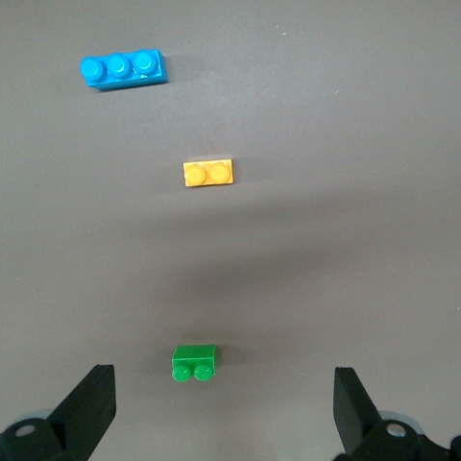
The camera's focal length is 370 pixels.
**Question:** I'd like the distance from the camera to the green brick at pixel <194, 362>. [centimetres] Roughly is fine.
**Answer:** 55 centimetres.

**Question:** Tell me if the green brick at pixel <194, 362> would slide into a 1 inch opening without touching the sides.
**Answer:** no

